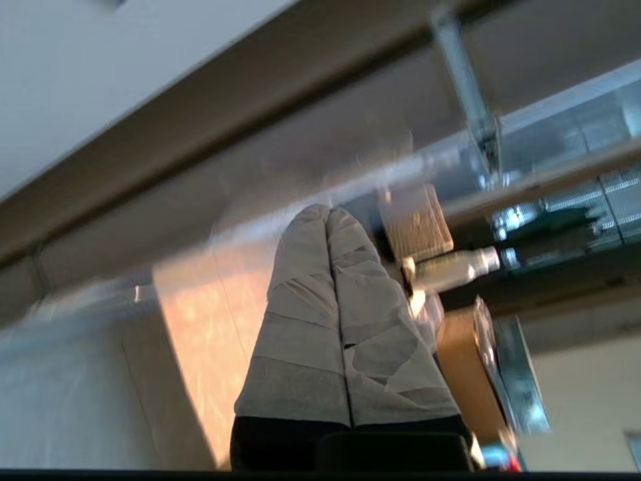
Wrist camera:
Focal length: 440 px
[request] I need to know: is the surface at (174, 367) nearer the camera than the surface at (31, 385) is? Answer yes or no.
[reply] No.
[request] does the surface at (170, 385) exceed 1m in distance from the camera
Answer yes or no.
[reply] Yes.
[request] Tell me the distance from the viewpoint to the surface at (170, 379).
[reply] 1.51m.
[request] Estimate the real-world distance between the surface at (124, 375) and the surface at (216, 351).
[reply] 0.46m.
[request] distance from the surface at (31, 385) to the surface at (170, 379)?
[reply] 0.49m.
[request] How much farther away does the surface at (216, 351) sit than the surface at (71, 401)?
[reply] 0.59m.
[request] From where this photo was taken, how far away is the surface at (124, 375)?
[reply] 1.35m.
